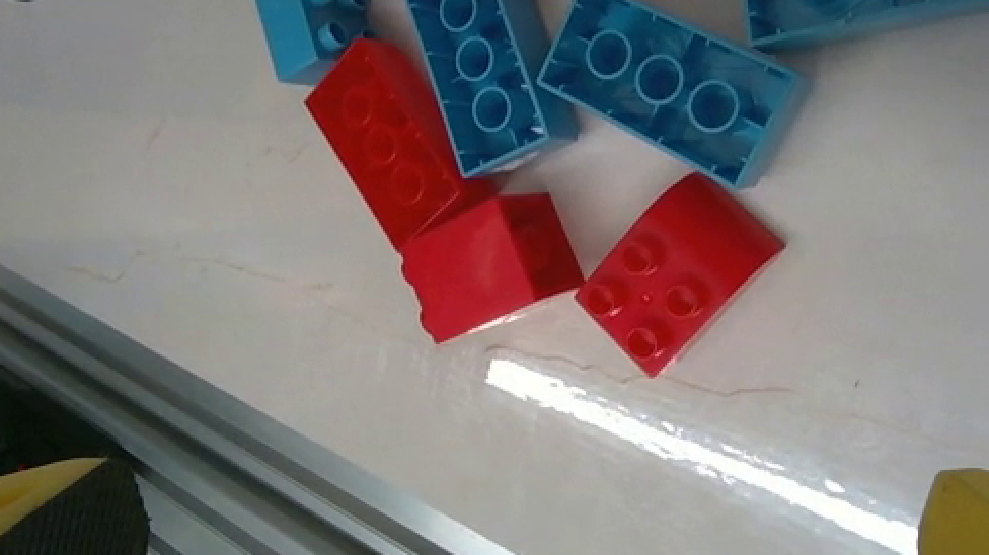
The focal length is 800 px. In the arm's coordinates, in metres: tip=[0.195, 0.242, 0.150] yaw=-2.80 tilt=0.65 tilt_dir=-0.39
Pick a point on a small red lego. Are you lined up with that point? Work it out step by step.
Small red lego: pixel (698, 246)
Going straight down, the gripper lands at: (782, 322)
Offset right in the image ~ -0.018 m
Offset up in the image ~ 0.021 m
Image right, in the arm's axes = (cos(yaw), sin(yaw)) = (cos(-2.80), sin(-2.80)) = (-0.942, -0.335)
Image up, in the arm's axes = (-sin(yaw), cos(yaw)) = (0.335, -0.942)
Move = offset right * image right + offset up * image up = -0.018 * (-0.942, -0.335) + 0.021 * (0.335, -0.942) = (0.024, -0.014) m
Goal = tip + move = (0.195, 0.242) + (0.024, -0.014) = (0.219, 0.228) m
Length of the move = sqrt(0.024**2 + (-0.014)**2) = 0.028 m
Lined up (within 0.02 m)? 0.028 >= 0.02, so no
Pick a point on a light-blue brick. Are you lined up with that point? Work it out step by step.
Light-blue brick: pixel (477, 23)
Going straight down, the gripper lands at: (782, 322)
Offset right in the image ~ -0.084 m
Offset up in the image ~ 0.084 m
Image right, in the arm's axes = (cos(yaw), sin(yaw)) = (cos(-2.80), sin(-2.80)) = (-0.942, -0.335)
Image up, in the arm's axes = (-sin(yaw), cos(yaw)) = (0.335, -0.942)
Move = offset right * image right + offset up * image up = -0.084 * (-0.942, -0.335) + 0.084 * (0.335, -0.942) = (0.107, -0.051) m
Goal = tip + move = (0.195, 0.242) + (0.107, -0.051) = (0.302, 0.191) m
Length of the move = sqrt(0.107**2 + (-0.051)**2) = 0.119 m
Lined up (within 0.02 m)? 0.119 >= 0.02, so no
